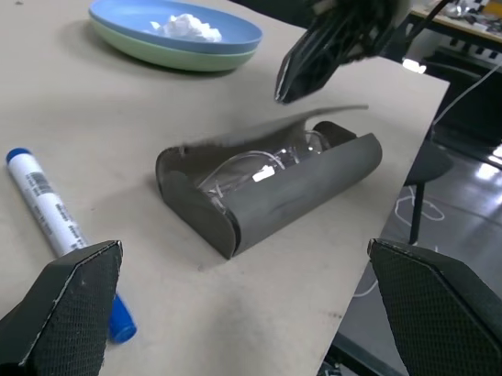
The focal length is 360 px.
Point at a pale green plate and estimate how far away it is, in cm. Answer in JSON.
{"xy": [174, 59], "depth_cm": 29.0}
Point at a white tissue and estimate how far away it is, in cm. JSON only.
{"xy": [184, 27], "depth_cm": 30.0}
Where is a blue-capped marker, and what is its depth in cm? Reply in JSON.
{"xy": [61, 228], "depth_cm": 13.0}
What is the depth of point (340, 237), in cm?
17.7
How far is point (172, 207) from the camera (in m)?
0.168
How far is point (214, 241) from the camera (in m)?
0.153
